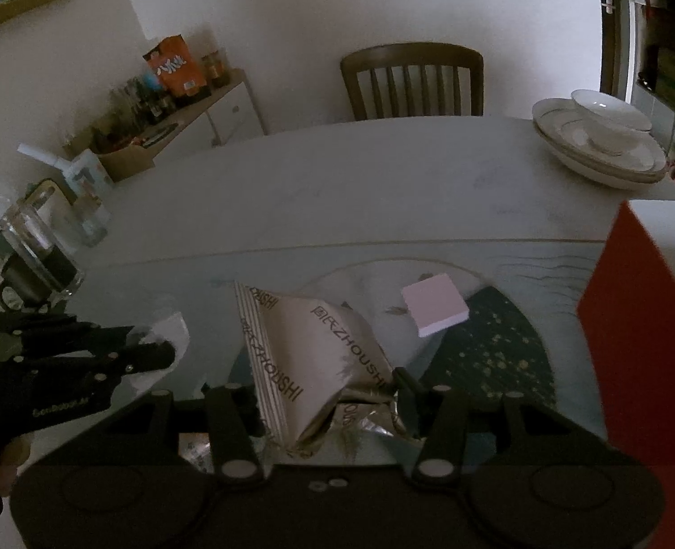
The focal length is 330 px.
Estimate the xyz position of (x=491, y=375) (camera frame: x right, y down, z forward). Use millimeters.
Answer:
(108, 69, 209)

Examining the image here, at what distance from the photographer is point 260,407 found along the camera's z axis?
105 mm

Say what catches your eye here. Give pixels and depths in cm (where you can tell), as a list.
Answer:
- bowl (602, 141): 29.1 cm
- glass jar (37, 244)
- crumpled silver snack packet (310, 343): 12.5 cm
- red box (633, 347)
- round patterned mat (494, 356): 21.8 cm
- bag (169, 327): 20.1 cm

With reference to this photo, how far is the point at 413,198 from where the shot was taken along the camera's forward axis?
14.09 inches

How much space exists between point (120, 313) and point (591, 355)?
490 mm

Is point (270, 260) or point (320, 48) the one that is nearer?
point (270, 260)

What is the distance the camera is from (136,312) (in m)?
0.344

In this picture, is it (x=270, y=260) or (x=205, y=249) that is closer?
(x=270, y=260)

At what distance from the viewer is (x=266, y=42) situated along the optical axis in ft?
3.131

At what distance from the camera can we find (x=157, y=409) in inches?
2.96

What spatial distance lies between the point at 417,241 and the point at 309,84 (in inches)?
40.25

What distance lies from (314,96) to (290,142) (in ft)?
2.370

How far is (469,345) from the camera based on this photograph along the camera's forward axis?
0.229m

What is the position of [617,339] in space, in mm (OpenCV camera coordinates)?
(182, 39, 158)

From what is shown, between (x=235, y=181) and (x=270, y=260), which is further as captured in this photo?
(x=235, y=181)

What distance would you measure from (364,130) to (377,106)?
669mm

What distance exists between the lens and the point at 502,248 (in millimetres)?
283

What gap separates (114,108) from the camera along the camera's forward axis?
0.797 metres
